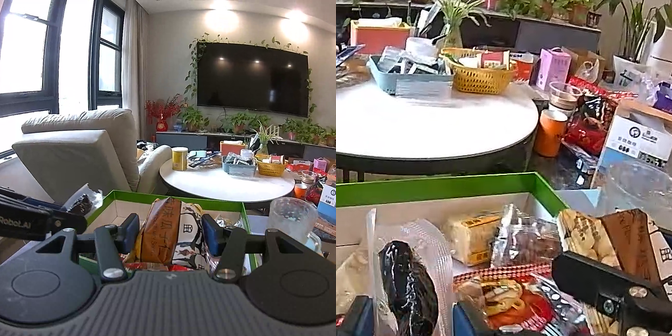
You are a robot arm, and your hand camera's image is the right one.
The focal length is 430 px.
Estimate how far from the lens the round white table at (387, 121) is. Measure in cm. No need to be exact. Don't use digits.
eighty-five centimetres
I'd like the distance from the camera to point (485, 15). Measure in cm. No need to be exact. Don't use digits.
two hundred fifty-two centimetres
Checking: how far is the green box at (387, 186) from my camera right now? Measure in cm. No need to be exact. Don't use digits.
thirty-six centimetres
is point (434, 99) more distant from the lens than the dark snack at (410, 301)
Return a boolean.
true
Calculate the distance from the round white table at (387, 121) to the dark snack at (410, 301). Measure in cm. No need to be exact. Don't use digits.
seventy-five centimetres
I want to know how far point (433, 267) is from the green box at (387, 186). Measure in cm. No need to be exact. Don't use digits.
twenty-one centimetres
